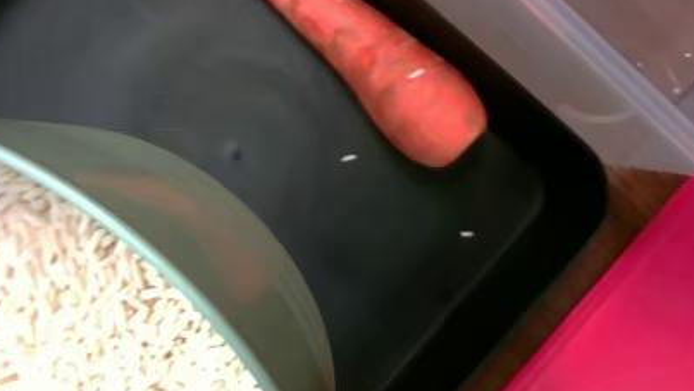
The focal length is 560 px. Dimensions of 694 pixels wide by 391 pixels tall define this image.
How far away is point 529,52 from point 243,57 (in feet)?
0.399

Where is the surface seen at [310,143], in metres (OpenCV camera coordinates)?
(-0.016, -0.023, 0.253)

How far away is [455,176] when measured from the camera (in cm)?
25.6

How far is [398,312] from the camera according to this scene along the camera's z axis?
10.12 inches

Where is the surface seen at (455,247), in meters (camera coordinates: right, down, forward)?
(0.050, 0.024, 0.257)

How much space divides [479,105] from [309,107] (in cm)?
7.6

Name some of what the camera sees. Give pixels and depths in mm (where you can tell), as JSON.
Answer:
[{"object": "black tray", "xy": [128, 52], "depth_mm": 249}, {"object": "orange carrot", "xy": [352, 31], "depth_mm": 224}, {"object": "light blue bowl", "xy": [155, 214]}]

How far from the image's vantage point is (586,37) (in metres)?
0.161

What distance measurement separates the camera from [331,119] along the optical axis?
9.95 inches

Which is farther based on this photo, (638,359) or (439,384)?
(638,359)

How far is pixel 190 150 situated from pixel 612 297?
0.206 metres

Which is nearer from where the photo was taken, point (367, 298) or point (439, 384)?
point (439, 384)

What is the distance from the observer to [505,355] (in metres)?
0.257

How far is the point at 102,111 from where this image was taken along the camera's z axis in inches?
9.84

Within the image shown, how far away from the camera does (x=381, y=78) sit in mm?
221

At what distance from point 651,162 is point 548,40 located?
0.066 meters

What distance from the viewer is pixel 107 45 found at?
249mm
